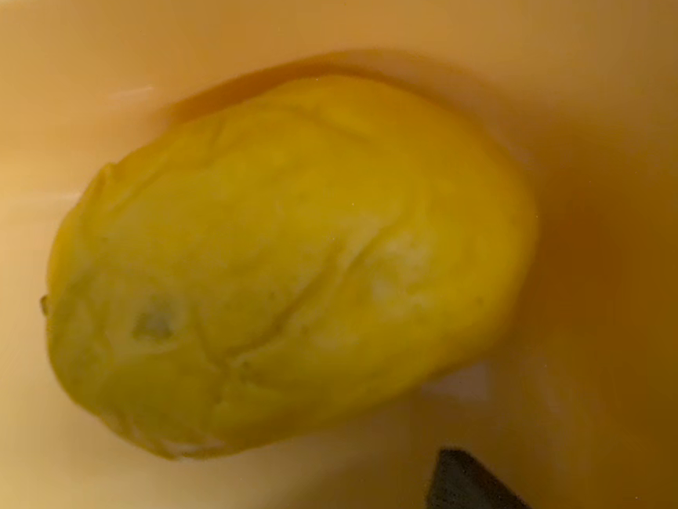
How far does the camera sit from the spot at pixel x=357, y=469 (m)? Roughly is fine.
Depth: 0.13 meters.
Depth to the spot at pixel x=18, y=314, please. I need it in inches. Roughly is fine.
It's roughly 5 inches from the lens.
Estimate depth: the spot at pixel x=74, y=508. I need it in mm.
Approximately 136 millimeters.
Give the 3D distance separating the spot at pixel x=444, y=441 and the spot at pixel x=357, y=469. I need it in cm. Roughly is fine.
Estimated: 2 centimeters.
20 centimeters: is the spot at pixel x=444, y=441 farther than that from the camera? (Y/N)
N.
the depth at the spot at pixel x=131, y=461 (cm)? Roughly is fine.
14 centimeters.
